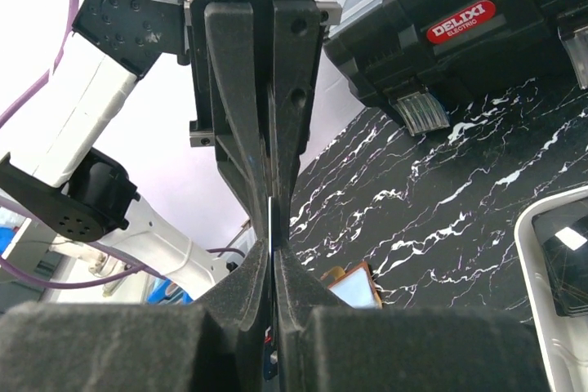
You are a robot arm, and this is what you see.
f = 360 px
fingertips—the white tray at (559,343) distance (inches)? Number only. Answer: 4.8
